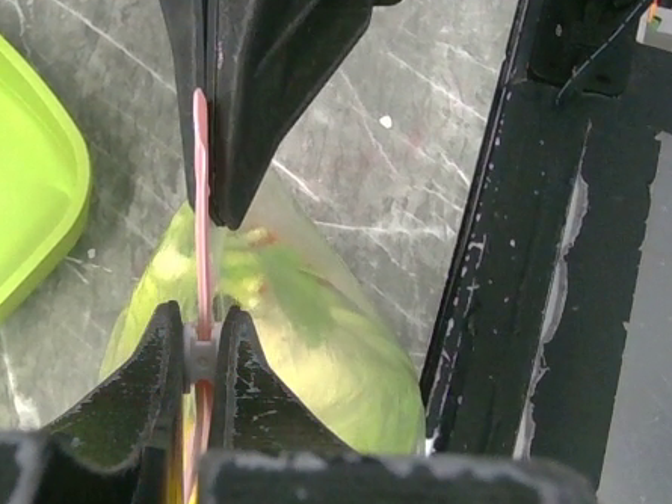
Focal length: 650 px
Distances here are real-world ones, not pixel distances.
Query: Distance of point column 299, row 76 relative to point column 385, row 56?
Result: 0.37m
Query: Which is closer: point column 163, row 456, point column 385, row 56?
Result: point column 163, row 456
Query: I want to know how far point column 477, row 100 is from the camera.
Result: 0.52m
